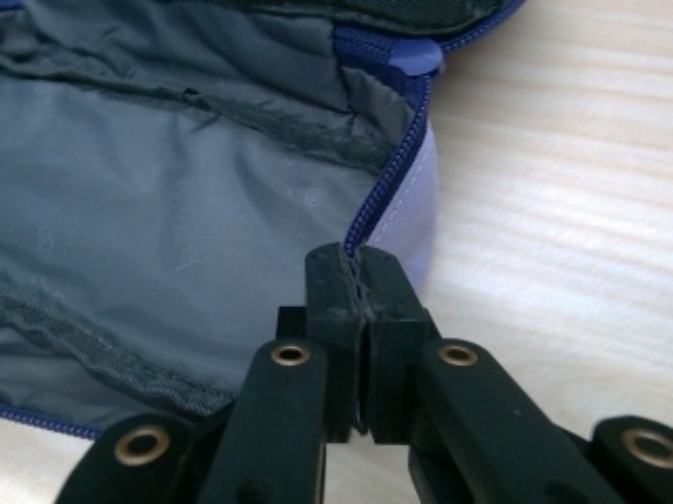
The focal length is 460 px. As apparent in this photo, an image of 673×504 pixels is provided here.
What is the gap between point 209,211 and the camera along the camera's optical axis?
0.16 meters

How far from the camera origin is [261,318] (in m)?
0.13

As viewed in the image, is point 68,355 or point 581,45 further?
point 581,45

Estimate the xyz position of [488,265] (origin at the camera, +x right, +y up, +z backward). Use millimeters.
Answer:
(45, -4, -140)

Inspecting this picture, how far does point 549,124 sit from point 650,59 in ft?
0.14

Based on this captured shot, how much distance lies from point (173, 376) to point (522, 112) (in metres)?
0.14

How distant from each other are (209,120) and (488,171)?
4.10 inches

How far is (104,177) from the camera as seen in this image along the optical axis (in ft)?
0.56

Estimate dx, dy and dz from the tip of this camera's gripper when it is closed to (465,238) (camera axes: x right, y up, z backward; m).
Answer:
(0.038, 0.011, -0.032)

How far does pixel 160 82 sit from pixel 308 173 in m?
0.08

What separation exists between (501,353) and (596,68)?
10.7cm

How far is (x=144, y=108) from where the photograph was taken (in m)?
0.18

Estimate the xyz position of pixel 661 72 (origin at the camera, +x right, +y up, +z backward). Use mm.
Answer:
(108, 60, -159)

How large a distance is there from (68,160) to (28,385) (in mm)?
92

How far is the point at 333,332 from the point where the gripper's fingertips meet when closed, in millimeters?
39

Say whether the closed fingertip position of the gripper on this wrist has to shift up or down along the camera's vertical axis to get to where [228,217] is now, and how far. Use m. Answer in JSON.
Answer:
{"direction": "up", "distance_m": 0.018}

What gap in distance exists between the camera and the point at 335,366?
76mm

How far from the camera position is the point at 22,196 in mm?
171

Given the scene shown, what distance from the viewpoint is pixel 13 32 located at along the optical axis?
19.3 cm

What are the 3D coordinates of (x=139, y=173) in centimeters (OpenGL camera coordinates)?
(-7.5, 3.0, -16.9)

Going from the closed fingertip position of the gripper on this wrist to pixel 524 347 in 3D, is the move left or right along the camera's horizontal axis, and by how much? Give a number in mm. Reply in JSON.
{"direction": "right", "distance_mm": 50}

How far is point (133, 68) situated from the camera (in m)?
0.19

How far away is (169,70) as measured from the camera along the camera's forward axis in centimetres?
18.0

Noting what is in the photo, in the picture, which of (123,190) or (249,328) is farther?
(123,190)

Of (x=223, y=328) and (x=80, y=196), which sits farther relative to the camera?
(x=80, y=196)
